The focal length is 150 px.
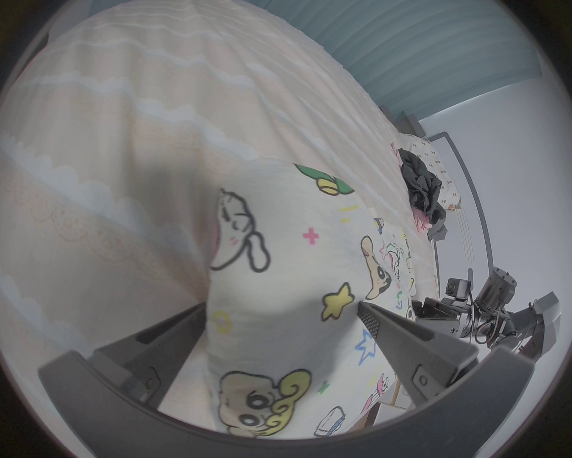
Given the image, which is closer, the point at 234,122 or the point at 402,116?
the point at 234,122

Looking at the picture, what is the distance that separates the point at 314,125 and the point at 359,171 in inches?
4.24

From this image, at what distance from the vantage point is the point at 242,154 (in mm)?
104

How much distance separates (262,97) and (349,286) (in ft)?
0.603

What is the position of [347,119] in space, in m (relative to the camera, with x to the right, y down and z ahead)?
(0.129, -0.228, 0.267)

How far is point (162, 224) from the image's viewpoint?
66 mm

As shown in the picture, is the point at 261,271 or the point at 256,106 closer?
the point at 261,271

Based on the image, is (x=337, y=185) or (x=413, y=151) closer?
(x=337, y=185)

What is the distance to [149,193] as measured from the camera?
2.51 inches

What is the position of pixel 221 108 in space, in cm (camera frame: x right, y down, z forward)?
(-5.2, -9.8, 10.0)

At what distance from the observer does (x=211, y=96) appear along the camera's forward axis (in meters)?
0.096

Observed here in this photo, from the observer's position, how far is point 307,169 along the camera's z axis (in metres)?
0.088

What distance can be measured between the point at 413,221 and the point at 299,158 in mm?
548

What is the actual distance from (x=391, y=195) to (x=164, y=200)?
0.414 metres

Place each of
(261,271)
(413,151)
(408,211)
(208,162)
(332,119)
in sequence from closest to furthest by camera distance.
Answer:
(261,271) < (208,162) < (332,119) < (408,211) < (413,151)

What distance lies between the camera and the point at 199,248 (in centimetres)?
7.7

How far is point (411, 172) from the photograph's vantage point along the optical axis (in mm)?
493

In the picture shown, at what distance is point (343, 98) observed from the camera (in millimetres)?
307

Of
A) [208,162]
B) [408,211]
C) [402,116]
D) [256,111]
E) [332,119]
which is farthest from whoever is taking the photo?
[402,116]

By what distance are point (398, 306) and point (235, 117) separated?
207 mm

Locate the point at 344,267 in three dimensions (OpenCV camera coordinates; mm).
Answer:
(32, 21, 80)

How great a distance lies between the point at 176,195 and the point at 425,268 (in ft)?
2.728

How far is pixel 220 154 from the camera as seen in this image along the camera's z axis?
9.4cm
